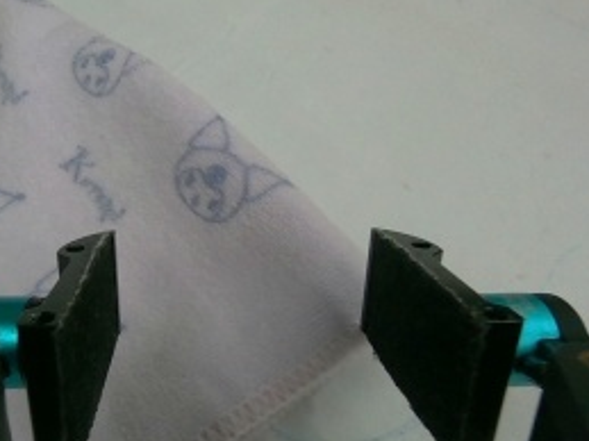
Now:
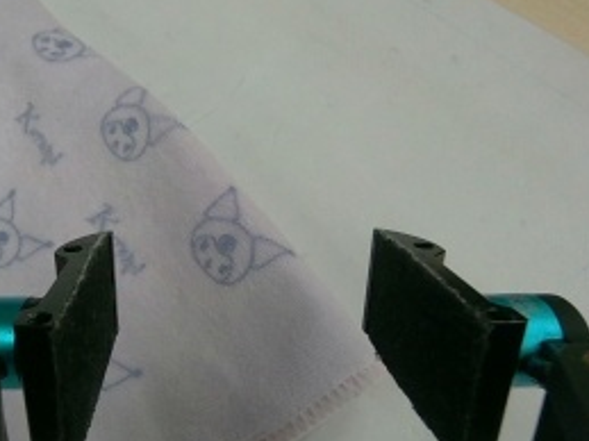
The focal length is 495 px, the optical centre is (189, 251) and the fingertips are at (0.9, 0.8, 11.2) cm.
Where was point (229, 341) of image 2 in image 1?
[222, 285]
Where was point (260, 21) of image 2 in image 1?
out of view
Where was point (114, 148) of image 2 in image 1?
[86, 84]
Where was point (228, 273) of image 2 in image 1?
[219, 209]
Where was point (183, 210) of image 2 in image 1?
[164, 142]
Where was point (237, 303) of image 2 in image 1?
[230, 241]
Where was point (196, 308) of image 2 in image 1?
[184, 251]
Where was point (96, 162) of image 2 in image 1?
[67, 101]
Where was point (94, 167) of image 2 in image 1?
[65, 107]
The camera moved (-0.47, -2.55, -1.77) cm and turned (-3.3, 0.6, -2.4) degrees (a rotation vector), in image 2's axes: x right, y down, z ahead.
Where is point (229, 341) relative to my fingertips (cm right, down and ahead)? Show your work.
Match in image 1: (222, 285)
Lens distortion: small
Without the rotation = (222, 285) rotated by (3.3, -0.6, 2.4) degrees = (216, 258)
Disparity in y = 258 - 341 = -83 px
Pixels from centre = 258 - 251 = 7 px
Depth = (focal length * move down - pixels from centre * move ahead) / disparity = (495 * (-2.55) - 7 * (-1.77)) / (-83) = (-1262.25 - (-12.39)) / (-83) = -1249.86 / (-83) = 15.1 cm
Right of the camera = (x - centre x) * depth / focal length = (229 - 189) * 15.1 / 495 = 1.2 cm
Down from the camera = (y - centre y) * depth / focal length = (341 - 251) * 15.1 / 495 = 2.7 cm
Offset = (right, down, depth) - fingertips = (1.2, 2.7, 15.1) - (0.9, 0.8, 11.2) = (0.3, 1.9, 3.9) cm
Would closing now pinch that exact spot? no
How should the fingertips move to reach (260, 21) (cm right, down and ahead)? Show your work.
Match in image 1: out of view, so can't triangulate
Depth by eye ~ 21.7 cm
Right of the camera = (x - centre x) * depth / focal length = (260 - 189) * 21.7 / 495 = 3.1 cm
Down from the camera = (y - centre y) * depth / focal length = (21 - 251) * 21.7 / 495 = -10.1 cm
Offset = (right, down, depth) - fingertips = (3.1, -10.1, 21.7) - (0.9, 0.8, 11.2) = (2.2, -10.9, 10.5) cm
Would closing now pinch that exact spot? no
